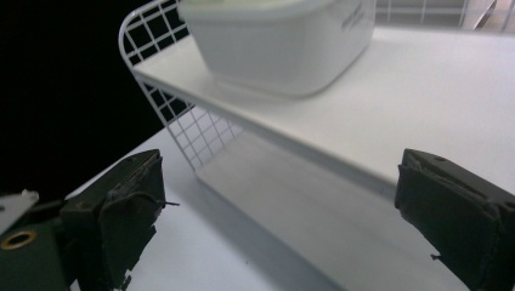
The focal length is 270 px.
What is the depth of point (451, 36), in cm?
19.0
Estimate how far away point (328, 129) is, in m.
0.151
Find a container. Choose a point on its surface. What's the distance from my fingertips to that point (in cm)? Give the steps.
Where the fingertips would meet: pixel (277, 160), depth ≈ 11.2 cm
Container: pixel (284, 41), depth ≈ 14.7 cm
Ahead = object depth - fingertip depth = 14.7 - 11.2 = 3.5 cm
Right of the fingertips ≈ 0.7 cm
Down from the fingertips ≈ -6.5 cm
Straight-line distance = sqrt(ahead^2 + right^2 + down^2) = sqrt(3.5^2 + 0.7^2 + (-6.5)^2) = 7.4 cm
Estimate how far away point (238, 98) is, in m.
0.199
